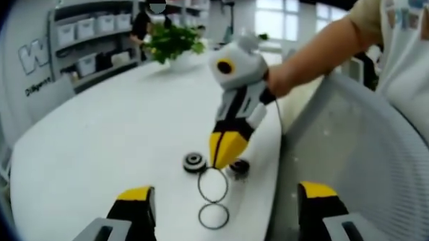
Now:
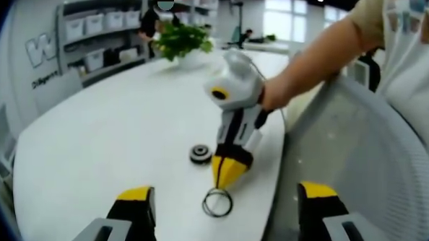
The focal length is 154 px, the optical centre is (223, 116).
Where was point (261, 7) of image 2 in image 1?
[253, 6]
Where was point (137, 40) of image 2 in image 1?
[129, 43]
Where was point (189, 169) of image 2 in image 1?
[184, 178]
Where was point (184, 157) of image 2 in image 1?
[178, 165]
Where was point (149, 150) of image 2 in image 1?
[141, 159]
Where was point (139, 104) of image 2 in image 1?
[131, 110]
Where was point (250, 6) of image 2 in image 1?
[242, 6]
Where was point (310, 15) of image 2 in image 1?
[302, 13]
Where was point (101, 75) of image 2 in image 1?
[93, 80]
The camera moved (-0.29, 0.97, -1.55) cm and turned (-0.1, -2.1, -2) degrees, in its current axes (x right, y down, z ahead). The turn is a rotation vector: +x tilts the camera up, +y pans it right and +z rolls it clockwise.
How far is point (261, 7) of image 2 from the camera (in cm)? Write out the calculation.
Same point in image 1: (253, 6)
Lens distortion: too large to triangulate
Estimated depth ≈ 402.3 cm
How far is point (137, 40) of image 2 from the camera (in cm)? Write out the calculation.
Same point in image 1: (129, 43)
Lens distortion: too large to triangulate
Estimated depth ≈ 241.1 cm
